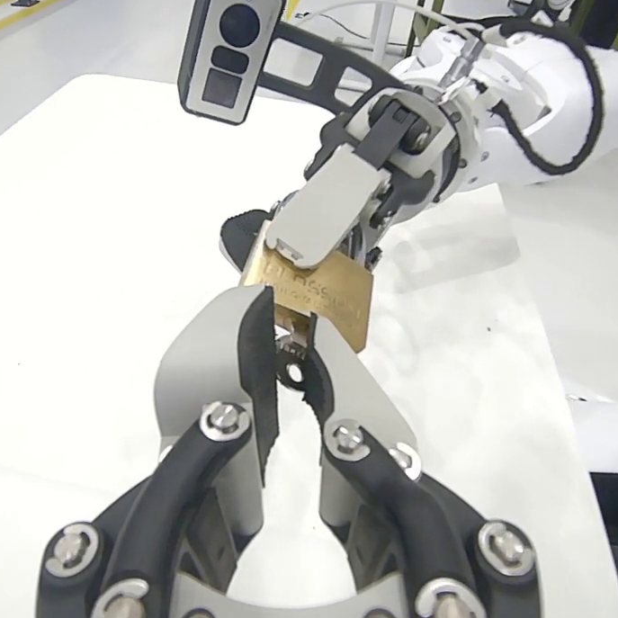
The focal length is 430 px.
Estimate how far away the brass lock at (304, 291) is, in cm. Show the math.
Physical span: about 4.4 cm
Edges: (245, 267), (368, 317)
Span in pixels = sqrt((368 - 245)^2 + (317 - 267)^2) = 133 px
Depth = focal length * physical span / span in pixels = 430 * 4.4 / 133 = 14.2 cm
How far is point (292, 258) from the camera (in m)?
0.135
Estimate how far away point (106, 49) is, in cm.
236.9
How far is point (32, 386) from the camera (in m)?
0.285
